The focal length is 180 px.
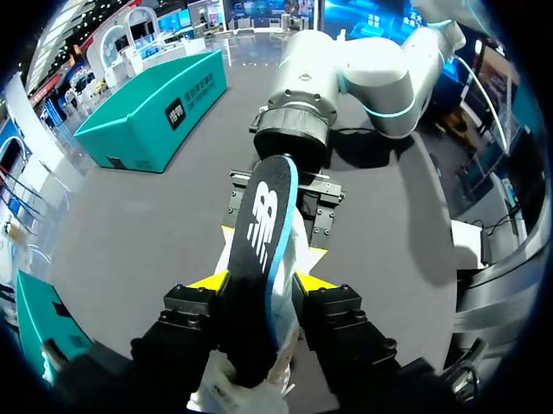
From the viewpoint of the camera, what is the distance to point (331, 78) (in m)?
0.19

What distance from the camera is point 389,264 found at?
220 millimetres

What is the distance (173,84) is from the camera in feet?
0.87

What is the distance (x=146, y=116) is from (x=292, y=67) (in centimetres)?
24.6

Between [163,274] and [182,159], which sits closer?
[163,274]

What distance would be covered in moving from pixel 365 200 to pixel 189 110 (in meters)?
0.41

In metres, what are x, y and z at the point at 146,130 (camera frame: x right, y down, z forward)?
(-0.212, -0.129, 0.245)

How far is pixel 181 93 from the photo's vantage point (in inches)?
11.73

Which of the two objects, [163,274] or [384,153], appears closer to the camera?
[163,274]

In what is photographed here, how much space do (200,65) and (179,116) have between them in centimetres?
14.6

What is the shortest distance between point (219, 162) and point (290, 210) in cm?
26.2

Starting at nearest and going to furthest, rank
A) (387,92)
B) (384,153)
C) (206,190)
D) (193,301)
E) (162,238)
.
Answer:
1. (193,301)
2. (387,92)
3. (162,238)
4. (206,190)
5. (384,153)

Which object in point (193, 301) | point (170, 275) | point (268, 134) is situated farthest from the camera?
point (170, 275)

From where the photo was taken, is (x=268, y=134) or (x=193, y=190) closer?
(x=268, y=134)

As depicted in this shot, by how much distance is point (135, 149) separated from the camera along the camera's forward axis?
0.27m

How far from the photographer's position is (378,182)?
293mm

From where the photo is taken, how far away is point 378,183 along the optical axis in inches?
11.49

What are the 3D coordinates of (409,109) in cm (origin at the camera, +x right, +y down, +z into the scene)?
(20.7, -14.2, 18.3)

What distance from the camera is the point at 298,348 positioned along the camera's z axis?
0.17m

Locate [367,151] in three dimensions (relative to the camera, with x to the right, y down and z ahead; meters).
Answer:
(0.207, -0.114, 0.333)

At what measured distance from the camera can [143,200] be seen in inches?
11.50

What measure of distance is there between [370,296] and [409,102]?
280 millimetres

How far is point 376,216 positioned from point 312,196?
0.449 feet
